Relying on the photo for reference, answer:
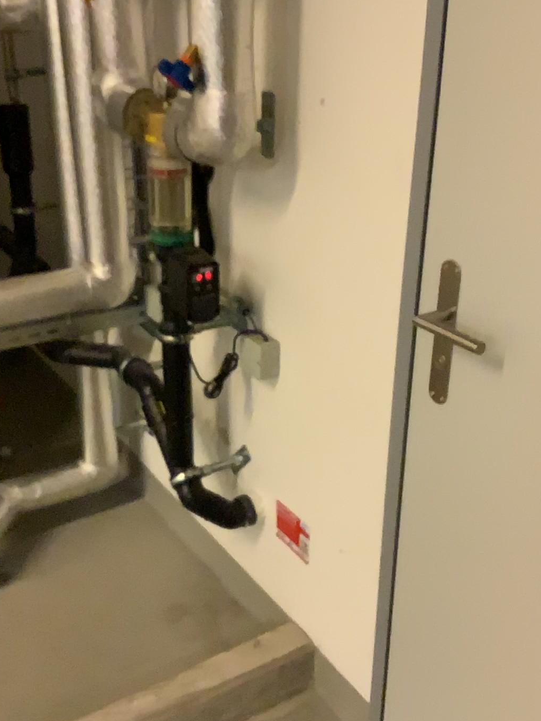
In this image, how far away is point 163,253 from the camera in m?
1.67

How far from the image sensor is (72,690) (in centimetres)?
191

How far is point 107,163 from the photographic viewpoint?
81.4 inches

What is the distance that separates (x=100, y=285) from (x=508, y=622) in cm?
126

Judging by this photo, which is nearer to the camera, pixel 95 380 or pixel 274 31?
pixel 274 31

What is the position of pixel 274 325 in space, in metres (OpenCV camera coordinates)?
(0.01, -0.07, 1.75)

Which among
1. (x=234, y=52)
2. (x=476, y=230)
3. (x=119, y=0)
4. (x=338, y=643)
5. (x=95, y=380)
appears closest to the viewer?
(x=476, y=230)

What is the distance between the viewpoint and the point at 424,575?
1.47 meters

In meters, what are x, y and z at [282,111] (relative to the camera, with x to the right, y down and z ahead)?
(0.02, -0.45, 1.54)

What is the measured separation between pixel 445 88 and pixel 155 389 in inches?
41.2

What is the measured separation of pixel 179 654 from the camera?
2018mm

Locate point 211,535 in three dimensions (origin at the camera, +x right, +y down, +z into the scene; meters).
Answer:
(-0.15, 0.45, 2.17)

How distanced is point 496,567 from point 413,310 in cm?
41

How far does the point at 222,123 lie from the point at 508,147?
1.68 feet

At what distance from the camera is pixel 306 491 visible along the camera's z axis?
1793 millimetres

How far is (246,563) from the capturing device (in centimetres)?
210

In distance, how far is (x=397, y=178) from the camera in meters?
1.34

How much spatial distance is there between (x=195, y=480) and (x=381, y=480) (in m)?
0.67

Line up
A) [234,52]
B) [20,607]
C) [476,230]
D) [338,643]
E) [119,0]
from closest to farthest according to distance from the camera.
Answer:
[476,230] → [234,52] → [119,0] → [338,643] → [20,607]

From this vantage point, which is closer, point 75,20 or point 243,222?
point 243,222

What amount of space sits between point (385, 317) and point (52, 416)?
1904 millimetres

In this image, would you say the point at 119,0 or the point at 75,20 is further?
the point at 75,20

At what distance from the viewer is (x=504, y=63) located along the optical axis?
1088mm
